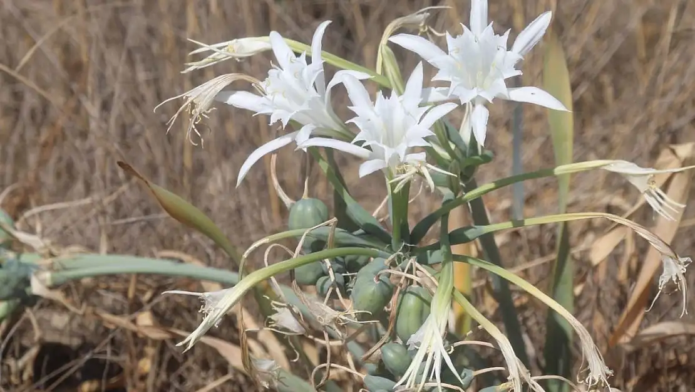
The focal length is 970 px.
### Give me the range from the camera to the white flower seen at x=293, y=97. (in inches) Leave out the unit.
22.3

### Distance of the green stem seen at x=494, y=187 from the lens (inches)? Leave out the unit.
22.2

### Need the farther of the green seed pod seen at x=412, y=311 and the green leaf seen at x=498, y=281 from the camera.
green leaf

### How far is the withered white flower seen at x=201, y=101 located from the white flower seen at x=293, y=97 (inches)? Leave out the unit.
2.6

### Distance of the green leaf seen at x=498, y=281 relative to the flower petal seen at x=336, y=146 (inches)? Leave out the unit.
7.4

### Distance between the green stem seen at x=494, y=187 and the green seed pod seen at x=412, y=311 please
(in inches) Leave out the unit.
3.6

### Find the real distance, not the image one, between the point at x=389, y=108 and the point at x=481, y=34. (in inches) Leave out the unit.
2.9

